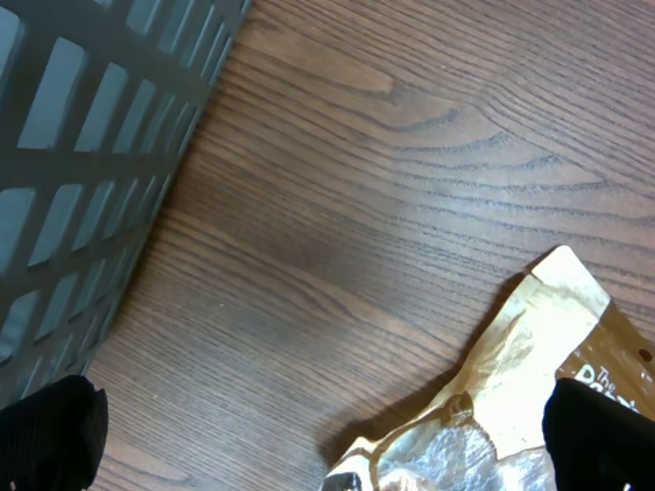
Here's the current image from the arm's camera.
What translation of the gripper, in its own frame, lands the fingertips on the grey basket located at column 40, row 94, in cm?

left by 5.7 centimetres; up by 6.0 centimetres; forward by 2.8 centimetres

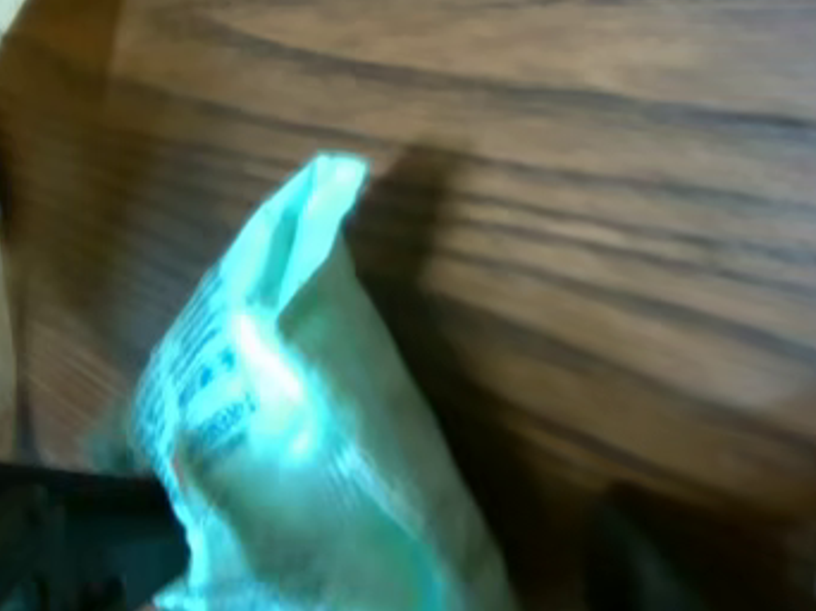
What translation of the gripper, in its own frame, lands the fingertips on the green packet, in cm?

left by 0.1 centimetres; down by 0.9 centimetres; back by 0.0 centimetres

